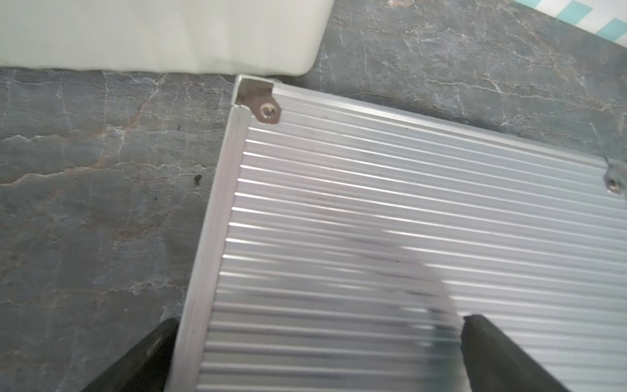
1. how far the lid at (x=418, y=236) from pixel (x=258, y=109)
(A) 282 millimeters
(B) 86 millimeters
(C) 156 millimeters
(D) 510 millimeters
B
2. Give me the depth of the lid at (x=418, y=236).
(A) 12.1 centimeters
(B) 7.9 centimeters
A
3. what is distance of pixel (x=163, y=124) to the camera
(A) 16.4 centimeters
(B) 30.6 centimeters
A
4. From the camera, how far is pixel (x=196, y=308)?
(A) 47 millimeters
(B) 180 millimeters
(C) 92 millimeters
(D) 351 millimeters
C
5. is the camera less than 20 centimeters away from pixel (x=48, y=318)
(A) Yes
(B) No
A
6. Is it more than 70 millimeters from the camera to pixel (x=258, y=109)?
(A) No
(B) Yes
B
